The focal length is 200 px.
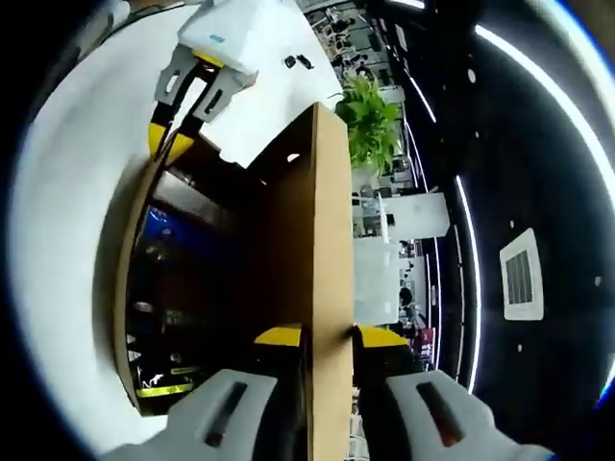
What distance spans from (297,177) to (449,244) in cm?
589.4

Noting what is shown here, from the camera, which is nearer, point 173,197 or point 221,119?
point 173,197

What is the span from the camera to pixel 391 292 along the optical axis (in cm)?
103.9

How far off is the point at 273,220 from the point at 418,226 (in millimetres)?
5686

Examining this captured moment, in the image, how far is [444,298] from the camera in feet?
15.94

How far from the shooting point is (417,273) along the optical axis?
538.4 centimetres

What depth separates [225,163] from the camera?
9.08 inches

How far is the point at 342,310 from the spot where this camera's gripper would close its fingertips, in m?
0.01

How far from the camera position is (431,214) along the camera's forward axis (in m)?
5.02

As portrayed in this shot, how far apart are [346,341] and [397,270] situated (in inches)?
41.76

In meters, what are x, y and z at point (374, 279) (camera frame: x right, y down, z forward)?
(0.291, 0.246, 1.062)

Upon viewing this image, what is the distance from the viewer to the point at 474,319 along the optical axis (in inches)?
131.60

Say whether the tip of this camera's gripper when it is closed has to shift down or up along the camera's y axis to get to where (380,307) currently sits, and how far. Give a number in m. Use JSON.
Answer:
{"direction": "down", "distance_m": 0.338}

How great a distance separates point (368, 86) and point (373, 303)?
1.00 meters

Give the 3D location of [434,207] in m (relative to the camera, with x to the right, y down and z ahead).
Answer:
(3.162, -0.753, 4.971)

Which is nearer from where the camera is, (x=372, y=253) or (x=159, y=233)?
(x=159, y=233)

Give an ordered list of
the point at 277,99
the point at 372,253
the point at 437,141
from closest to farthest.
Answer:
the point at 277,99 → the point at 372,253 → the point at 437,141

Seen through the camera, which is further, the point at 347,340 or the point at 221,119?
the point at 221,119

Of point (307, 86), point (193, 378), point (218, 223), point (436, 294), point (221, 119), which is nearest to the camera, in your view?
point (193, 378)

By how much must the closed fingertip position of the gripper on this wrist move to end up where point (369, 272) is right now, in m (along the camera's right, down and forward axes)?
(0.254, 0.149, 0.948)

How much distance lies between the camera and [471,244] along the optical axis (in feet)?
12.13

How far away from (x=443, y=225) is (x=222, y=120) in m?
5.83

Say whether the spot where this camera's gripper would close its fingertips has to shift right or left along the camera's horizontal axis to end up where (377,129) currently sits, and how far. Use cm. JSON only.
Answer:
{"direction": "right", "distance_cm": 16.7}

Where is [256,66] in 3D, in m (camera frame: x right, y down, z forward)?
(-0.180, -0.468, 0.394)

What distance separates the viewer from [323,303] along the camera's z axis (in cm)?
11.1

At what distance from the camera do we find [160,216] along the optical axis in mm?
161

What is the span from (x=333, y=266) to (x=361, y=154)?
59.8cm
